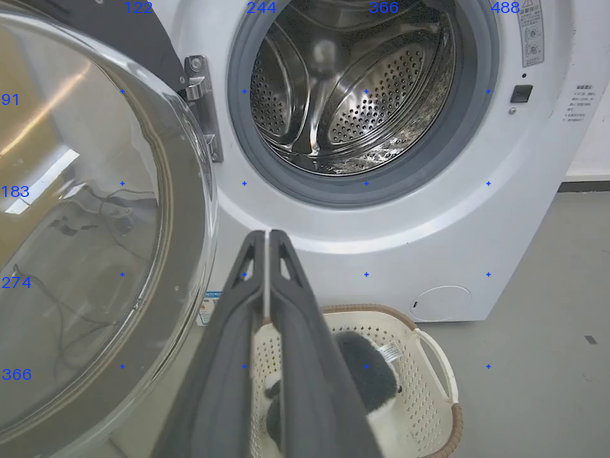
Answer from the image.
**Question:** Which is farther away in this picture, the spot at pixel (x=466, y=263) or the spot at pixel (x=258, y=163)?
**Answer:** the spot at pixel (x=466, y=263)

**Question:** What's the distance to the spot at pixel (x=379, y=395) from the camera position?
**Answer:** about 481 mm

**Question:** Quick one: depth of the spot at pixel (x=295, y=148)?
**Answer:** about 840 mm

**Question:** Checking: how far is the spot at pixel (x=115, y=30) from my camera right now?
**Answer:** about 230 mm

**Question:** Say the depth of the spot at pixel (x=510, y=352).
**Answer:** about 661 mm

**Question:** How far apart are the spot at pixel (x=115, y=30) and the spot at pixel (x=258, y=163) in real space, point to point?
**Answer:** about 248 mm

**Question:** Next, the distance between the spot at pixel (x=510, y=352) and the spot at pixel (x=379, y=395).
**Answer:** about 352 mm

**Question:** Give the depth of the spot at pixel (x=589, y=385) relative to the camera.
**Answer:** about 602 mm

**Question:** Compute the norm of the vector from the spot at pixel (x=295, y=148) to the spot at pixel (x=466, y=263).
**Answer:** about 496 mm

